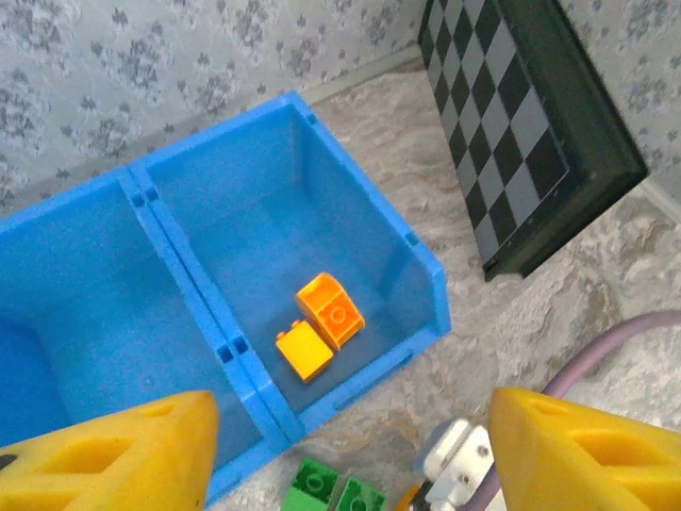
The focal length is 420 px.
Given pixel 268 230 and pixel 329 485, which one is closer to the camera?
pixel 329 485

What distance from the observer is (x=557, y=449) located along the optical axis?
6.4 cm

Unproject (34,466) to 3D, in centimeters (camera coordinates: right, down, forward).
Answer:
(-4.6, 3.1, 6.1)

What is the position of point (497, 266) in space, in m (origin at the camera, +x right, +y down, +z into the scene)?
(0.144, 0.010, 0.397)

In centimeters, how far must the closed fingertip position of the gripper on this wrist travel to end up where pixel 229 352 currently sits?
19.4

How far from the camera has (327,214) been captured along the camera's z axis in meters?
0.422

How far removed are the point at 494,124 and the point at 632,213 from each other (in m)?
0.222

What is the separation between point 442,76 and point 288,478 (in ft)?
1.488

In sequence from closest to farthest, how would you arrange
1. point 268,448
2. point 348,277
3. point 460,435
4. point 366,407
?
point 460,435 → point 268,448 → point 366,407 → point 348,277

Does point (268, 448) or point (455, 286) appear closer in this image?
point (268, 448)

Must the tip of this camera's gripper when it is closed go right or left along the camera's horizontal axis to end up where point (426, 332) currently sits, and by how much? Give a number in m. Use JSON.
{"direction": "right", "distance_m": 0.064}

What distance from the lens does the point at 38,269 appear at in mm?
331

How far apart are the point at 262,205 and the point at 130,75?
170 mm

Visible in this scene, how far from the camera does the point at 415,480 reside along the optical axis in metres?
0.340

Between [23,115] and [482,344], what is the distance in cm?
45.7

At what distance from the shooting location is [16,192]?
0.407 meters

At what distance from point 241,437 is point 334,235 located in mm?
204

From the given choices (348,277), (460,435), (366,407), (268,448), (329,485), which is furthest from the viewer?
(348,277)

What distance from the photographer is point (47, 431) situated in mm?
299

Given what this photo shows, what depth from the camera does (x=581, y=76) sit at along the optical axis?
29.9 cm

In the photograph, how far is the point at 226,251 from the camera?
1.347 ft

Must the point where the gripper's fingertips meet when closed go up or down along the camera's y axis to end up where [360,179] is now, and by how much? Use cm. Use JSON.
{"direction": "up", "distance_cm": 9.5}

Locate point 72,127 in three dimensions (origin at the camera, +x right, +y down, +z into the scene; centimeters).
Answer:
(-25.8, -12.2, 39.0)

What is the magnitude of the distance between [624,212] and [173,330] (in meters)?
0.494

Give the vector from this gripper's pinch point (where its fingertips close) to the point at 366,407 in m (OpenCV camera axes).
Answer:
(0.017, 0.096, 0.269)

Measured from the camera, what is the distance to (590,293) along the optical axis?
0.423m

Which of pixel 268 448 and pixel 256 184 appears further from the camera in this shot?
pixel 256 184
